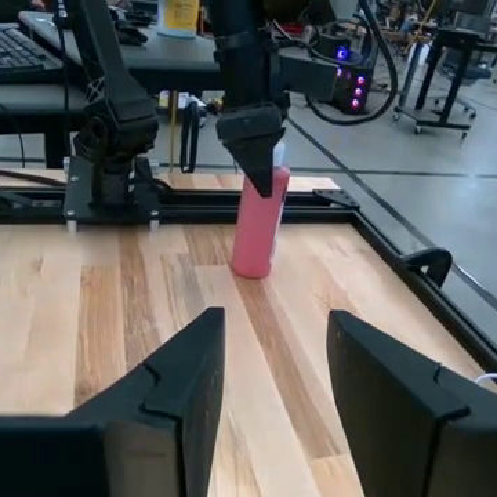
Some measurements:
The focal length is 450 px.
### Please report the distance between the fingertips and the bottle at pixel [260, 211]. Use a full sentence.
The distance separating the bottle at pixel [260, 211] from the fingertips is 40.1 centimetres.

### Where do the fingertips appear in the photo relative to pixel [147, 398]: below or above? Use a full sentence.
In the photo, the fingertips are above pixel [147, 398].

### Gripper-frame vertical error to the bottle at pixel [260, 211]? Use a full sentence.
The gripper's vertical error to the bottle at pixel [260, 211], expressed in its own frame, is 8.1 centimetres down.

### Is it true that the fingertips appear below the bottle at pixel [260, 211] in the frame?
Yes.

